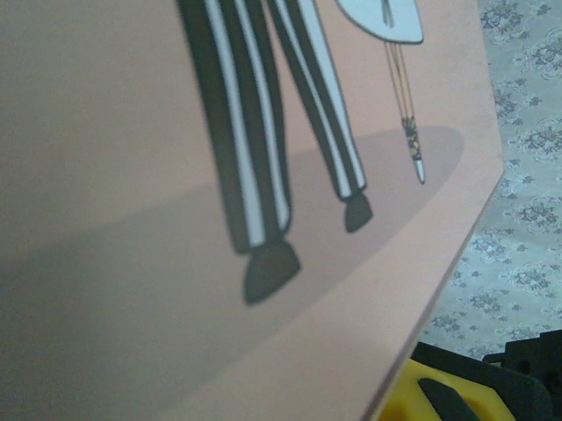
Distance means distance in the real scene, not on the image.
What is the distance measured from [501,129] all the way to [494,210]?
5.10 inches

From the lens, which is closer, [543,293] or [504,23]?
[504,23]

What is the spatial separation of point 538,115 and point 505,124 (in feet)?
0.14

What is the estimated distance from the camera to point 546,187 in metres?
0.51

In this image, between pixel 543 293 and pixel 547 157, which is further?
pixel 543 293

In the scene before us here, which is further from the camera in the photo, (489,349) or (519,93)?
(489,349)

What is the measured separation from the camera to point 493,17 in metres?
0.47

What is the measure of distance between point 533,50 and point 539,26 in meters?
0.03

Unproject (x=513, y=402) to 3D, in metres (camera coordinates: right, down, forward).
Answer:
(0.057, 0.048, 0.085)

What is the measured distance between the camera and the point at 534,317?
1.911 feet

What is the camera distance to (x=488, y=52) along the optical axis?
1.608ft

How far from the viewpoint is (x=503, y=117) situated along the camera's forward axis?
50.8cm

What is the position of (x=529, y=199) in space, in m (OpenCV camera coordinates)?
(0.378, -0.018, 0.528)

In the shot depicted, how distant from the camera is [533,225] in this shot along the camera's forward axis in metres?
0.54

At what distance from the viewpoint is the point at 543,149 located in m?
0.50

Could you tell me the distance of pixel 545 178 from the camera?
0.51m

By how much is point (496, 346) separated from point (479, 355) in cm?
4.0
